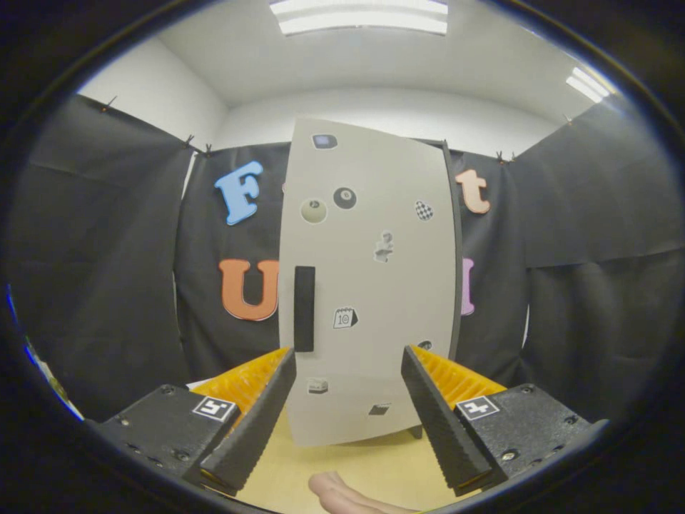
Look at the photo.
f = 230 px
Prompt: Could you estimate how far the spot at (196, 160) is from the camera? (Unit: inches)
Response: 41.9

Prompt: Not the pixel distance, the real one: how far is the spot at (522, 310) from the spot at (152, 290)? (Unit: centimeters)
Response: 184.1

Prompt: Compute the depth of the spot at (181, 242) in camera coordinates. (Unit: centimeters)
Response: 97.1

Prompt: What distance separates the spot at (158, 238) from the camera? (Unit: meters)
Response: 0.846

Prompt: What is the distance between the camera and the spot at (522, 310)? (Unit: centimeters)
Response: 94.8

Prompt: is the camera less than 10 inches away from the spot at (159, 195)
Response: No.

